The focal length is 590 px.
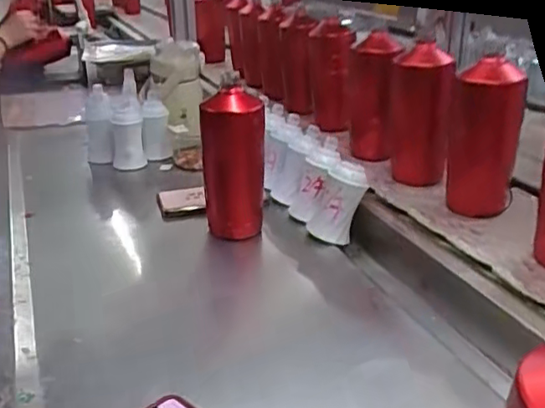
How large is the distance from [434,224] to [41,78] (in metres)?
1.482

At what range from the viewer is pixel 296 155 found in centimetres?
91.8

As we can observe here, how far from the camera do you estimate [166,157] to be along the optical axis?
1146mm

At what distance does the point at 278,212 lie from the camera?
0.924m

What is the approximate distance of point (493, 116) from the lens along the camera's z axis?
30.22 inches

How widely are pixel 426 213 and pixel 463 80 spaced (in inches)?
7.11

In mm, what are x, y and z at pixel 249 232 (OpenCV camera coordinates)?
(-31, 40, 803)

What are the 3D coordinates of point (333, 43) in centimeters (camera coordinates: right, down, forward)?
(11.7, -30.9, 113.9)

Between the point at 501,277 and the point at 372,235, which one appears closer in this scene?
the point at 501,277

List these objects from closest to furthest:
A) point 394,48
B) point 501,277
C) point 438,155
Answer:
point 501,277, point 438,155, point 394,48

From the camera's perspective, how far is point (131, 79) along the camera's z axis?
128.1 cm

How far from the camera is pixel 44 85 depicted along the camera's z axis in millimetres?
1887

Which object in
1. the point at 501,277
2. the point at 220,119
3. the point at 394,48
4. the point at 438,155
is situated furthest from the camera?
the point at 394,48

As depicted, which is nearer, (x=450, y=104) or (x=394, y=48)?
(x=450, y=104)

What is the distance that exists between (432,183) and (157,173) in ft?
1.597

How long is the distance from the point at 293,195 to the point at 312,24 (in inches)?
19.42

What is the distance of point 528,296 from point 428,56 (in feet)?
1.235

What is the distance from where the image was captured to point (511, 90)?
2.444 ft

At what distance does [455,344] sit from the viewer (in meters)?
0.680

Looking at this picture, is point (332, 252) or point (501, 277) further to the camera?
point (332, 252)

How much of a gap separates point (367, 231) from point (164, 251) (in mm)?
437

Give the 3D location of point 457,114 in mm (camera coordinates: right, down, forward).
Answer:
(251, -121, 816)

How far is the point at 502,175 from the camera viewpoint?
784 mm
